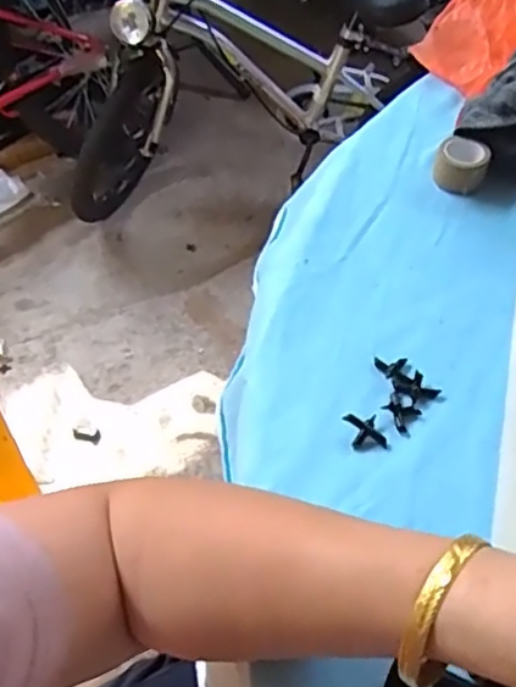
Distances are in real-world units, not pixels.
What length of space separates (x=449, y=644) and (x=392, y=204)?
0.358 m

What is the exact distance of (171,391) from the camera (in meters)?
1.485

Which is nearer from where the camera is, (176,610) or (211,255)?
(176,610)

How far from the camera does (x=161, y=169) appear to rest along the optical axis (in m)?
2.004

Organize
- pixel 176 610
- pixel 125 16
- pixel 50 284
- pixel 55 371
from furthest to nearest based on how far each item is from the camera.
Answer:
1. pixel 50 284
2. pixel 55 371
3. pixel 125 16
4. pixel 176 610

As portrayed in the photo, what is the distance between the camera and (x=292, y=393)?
423 millimetres

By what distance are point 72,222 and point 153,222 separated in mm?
204

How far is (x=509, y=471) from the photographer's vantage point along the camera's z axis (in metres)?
0.389

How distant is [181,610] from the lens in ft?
0.985

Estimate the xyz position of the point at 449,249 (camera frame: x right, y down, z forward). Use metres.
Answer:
(0.132, -0.065, 0.496)

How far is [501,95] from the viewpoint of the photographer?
0.544 metres

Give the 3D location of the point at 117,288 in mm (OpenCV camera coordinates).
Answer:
(-317, -124, 1685)

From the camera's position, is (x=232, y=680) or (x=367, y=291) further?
(x=367, y=291)

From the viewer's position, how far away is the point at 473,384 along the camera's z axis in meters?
0.423

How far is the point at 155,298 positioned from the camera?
1686 mm

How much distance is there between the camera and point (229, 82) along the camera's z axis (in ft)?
7.545

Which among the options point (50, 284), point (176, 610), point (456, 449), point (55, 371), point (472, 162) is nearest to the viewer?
point (176, 610)

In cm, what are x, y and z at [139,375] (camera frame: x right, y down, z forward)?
(-24.1, 6.5, 151.5)

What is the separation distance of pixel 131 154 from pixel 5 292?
44.5 cm

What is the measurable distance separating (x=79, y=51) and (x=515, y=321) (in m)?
1.734

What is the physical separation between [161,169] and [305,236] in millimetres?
1574

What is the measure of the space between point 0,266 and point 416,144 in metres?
1.376

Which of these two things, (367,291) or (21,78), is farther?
(21,78)
